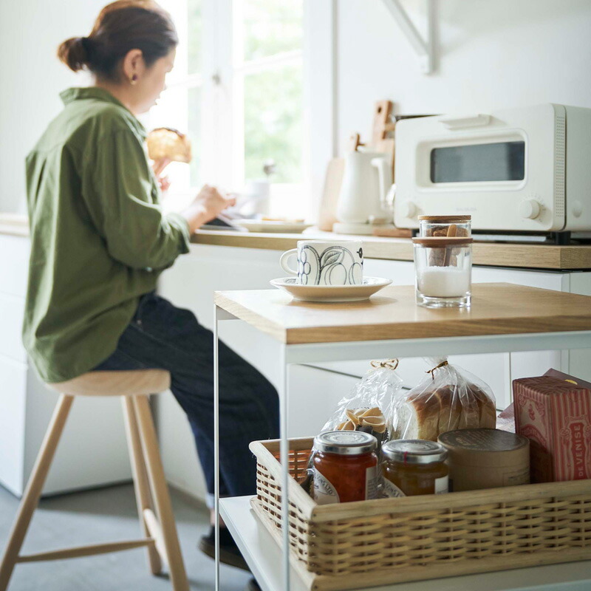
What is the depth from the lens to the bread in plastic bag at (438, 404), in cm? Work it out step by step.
Opposite edges: (395, 407), (496, 407)
Physical span across the view ≈ 12.5 cm
Apparent span = 496 - 395 = 101 px
Focal length ≈ 760 px
Depth = focal length × physical span / apparent span = 760 × 12.5 / 101 = 94.1 cm
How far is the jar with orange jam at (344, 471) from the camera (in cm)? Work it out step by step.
Opposite edges: (344, 430), (344, 502)
Physical span across the view ≈ 7.7 cm
Apparent span = 502 - 430 = 72 px
Depth = focal length × physical span / apparent span = 760 × 7.7 / 72 = 81.3 cm
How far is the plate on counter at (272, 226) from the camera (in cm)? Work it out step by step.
Opposite edges: (233, 222), (310, 225)
Physical span across the view ≈ 21.7 cm
Apparent span = √((310 - 233)² + (225 - 222)²) = 77 px
Depth = focal length × physical span / apparent span = 760 × 21.7 / 77 = 214.2 cm
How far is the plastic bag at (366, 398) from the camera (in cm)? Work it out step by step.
Opposite edges: (397, 359), (374, 436)
Physical span across the view ≈ 11.2 cm
Apparent span = √((397 - 374)² + (436 - 359)²) = 80 px
Depth = focal length × physical span / apparent span = 760 × 11.2 / 80 = 106.4 cm
